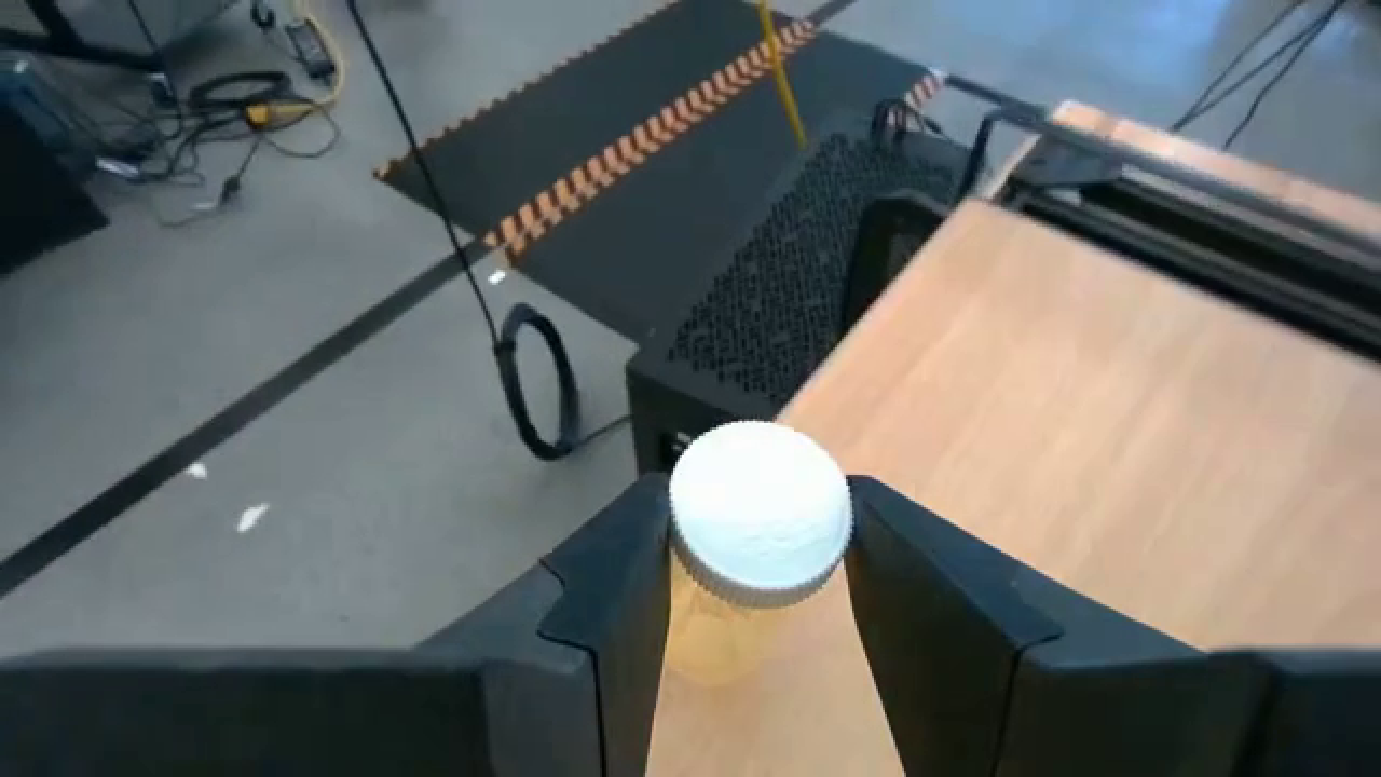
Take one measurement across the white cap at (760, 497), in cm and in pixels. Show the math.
Real span ≈ 2.9 cm
Endpoints: (760, 421), (760, 605)
Span in the image = 605 - 421 = 184 px
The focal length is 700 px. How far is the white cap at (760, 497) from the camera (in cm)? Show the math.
Distance from the camera = focal length × real span / span in the image = 700 × 2.9 / 184 = 11.0 cm
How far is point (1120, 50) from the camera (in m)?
2.341
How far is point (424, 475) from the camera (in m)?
1.317
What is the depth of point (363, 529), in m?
1.254
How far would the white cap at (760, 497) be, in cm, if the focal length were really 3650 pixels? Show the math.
Distance from the camera = focal length × real span / span in the image = 3650 × 2.9 / 184 = 57.5 cm
